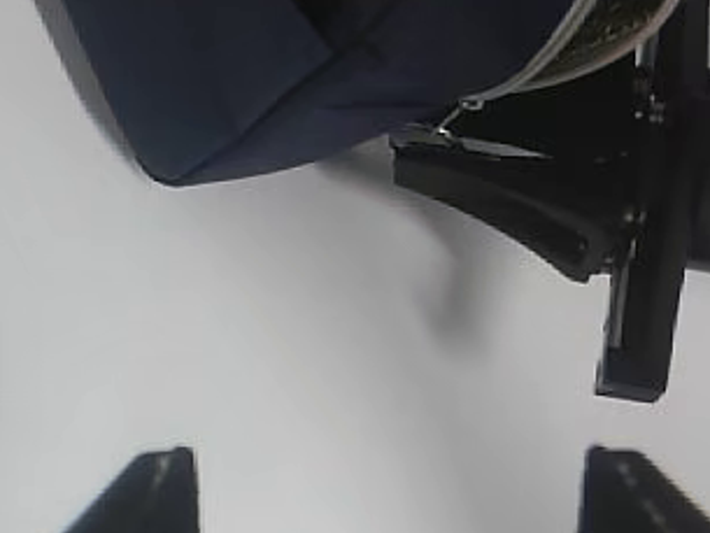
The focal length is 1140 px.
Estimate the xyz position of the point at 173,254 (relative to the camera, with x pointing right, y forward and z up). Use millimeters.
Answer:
(-58, 364, 4)

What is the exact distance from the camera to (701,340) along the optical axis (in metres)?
0.424

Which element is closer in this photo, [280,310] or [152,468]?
[152,468]

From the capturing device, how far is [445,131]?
330mm

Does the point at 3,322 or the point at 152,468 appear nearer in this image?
the point at 152,468

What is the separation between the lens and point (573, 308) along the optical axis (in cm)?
40.9

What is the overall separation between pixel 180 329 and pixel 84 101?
3.07 inches

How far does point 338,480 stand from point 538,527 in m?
0.074

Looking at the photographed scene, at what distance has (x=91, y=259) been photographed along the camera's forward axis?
1.169ft

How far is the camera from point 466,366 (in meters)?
0.393

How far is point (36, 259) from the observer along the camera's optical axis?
1.157ft

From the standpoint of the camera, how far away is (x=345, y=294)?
381 millimetres

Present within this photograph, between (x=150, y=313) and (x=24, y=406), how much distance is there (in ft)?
0.152

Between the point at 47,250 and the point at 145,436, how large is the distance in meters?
0.065

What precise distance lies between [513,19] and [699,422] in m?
0.228

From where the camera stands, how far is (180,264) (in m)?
0.364

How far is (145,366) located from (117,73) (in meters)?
0.091

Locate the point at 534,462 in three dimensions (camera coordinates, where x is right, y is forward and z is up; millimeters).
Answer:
(62, 399, -67)

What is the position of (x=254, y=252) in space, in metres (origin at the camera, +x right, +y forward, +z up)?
(-0.033, 0.375, 0.005)

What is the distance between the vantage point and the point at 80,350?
35.5 centimetres

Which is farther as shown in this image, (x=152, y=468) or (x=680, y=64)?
(x=680, y=64)
